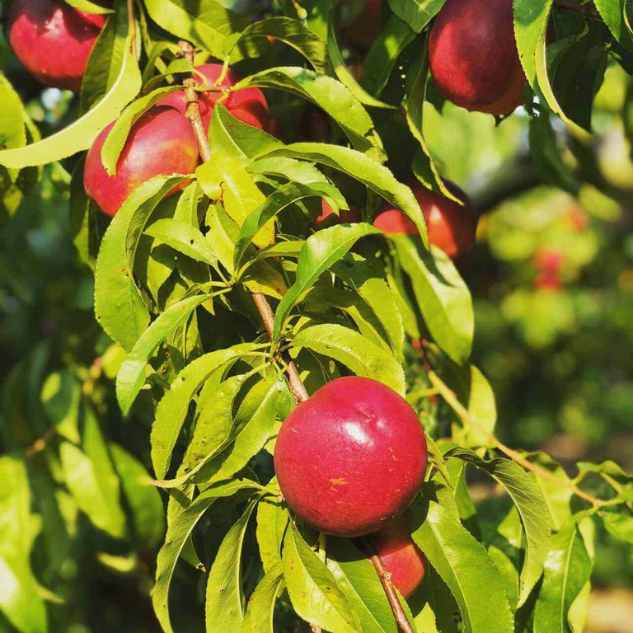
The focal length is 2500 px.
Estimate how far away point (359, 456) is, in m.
1.126
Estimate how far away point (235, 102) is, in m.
1.253
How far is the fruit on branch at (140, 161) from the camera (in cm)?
121.0
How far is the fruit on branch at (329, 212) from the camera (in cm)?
126.0
